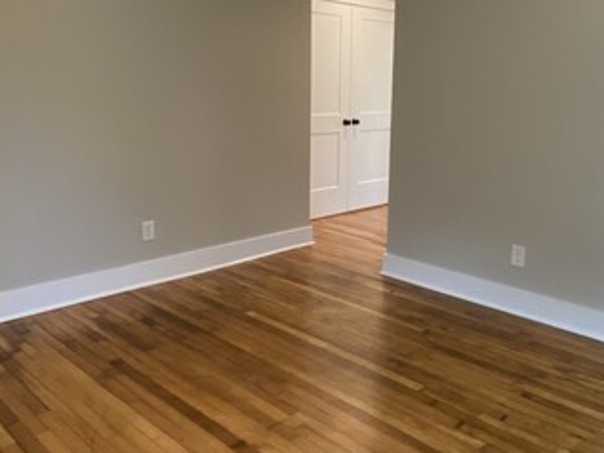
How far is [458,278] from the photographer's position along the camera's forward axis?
12.2 ft

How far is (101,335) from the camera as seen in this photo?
322 centimetres

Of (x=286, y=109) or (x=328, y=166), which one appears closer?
(x=286, y=109)

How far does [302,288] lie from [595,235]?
178cm

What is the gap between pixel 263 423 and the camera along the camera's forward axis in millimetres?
2412

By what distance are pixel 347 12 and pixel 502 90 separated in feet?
8.79

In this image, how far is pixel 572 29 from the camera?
2915 mm

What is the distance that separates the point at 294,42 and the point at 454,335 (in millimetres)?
2465

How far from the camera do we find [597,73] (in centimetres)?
287

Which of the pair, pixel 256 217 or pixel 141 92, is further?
pixel 256 217

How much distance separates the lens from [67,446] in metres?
2.30

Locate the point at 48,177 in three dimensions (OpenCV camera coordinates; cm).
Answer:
(-139, -29, 346)

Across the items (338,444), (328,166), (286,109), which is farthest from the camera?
(328,166)

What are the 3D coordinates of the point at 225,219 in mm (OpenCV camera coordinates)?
(-516, -69, 4315)

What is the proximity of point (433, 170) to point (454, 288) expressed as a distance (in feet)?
2.46

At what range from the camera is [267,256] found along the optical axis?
4.56m

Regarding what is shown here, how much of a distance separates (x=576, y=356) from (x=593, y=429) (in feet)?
2.12

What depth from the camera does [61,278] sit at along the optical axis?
362 cm

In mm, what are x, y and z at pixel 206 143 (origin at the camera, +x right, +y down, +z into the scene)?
(-622, -579, 4088)

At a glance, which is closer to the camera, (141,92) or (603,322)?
(603,322)

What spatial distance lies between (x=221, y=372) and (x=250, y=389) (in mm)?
211

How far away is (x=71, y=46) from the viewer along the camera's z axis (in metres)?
3.37

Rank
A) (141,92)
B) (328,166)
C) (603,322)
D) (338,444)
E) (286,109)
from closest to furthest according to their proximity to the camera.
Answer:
(338,444) < (603,322) < (141,92) < (286,109) < (328,166)
